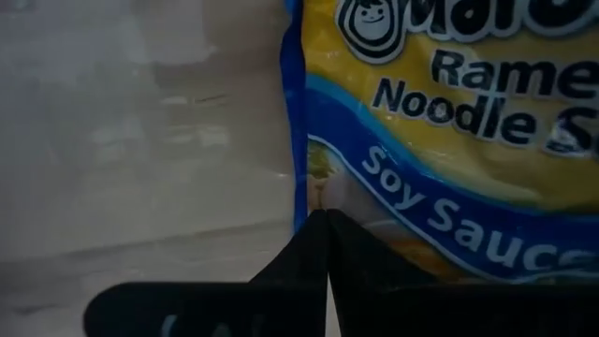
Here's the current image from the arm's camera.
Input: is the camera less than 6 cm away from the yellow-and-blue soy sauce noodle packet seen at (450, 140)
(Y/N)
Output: N
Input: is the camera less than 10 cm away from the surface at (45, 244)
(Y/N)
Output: N
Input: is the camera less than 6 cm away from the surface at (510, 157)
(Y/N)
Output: N
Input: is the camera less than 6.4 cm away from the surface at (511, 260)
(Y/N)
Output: N
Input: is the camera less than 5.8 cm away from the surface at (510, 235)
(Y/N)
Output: N
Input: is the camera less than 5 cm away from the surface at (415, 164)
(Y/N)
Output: N
